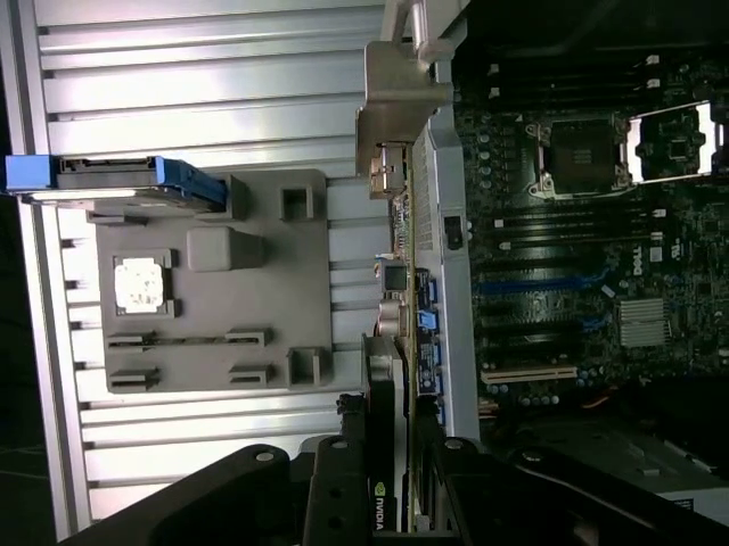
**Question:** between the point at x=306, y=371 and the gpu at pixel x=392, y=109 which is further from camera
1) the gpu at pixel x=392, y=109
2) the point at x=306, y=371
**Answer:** 2)

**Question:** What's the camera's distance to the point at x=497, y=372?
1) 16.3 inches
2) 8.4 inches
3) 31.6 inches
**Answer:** 1)

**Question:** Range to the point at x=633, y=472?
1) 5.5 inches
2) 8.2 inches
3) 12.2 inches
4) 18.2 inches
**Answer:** 3)

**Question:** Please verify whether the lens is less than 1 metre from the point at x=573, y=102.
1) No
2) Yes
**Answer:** 2)

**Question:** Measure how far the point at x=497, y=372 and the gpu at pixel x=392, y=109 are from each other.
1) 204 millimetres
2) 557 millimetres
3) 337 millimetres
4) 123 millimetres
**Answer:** 3)

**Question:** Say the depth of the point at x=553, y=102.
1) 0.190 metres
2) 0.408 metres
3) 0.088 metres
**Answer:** 2)

